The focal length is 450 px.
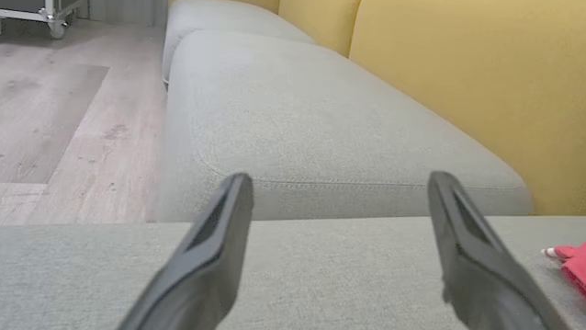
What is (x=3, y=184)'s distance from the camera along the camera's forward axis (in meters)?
1.09

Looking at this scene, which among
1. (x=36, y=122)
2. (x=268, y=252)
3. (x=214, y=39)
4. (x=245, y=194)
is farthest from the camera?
(x=36, y=122)

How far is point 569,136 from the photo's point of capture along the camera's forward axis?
27.22 inches

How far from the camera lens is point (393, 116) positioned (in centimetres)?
81.4

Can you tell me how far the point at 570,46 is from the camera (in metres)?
0.70

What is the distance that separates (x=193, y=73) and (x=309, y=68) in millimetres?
284

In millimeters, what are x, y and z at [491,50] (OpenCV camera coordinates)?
(409, -237, 882)

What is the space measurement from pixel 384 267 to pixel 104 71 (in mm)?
2038

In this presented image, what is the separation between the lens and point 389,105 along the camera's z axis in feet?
2.94

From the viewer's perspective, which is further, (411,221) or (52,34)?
(52,34)

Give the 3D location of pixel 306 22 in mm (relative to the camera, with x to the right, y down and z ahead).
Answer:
(63, -662, 2066)

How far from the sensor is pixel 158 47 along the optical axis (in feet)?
8.92

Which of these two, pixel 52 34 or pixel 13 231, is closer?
pixel 13 231

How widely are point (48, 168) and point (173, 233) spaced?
96.7cm

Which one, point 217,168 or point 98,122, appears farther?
point 98,122

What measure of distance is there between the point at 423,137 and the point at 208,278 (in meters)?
0.70

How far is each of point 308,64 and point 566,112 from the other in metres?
0.63

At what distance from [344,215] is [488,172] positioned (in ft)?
0.87

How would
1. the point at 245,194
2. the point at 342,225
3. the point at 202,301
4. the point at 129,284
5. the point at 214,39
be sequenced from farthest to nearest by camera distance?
the point at 214,39 → the point at 342,225 → the point at 129,284 → the point at 245,194 → the point at 202,301

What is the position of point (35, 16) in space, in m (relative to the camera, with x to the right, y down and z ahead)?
(-1.218, -0.708, 2.201)

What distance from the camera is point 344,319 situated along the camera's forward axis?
27.6cm

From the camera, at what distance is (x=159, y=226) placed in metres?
0.39

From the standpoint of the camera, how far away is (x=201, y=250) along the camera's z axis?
0.08 meters
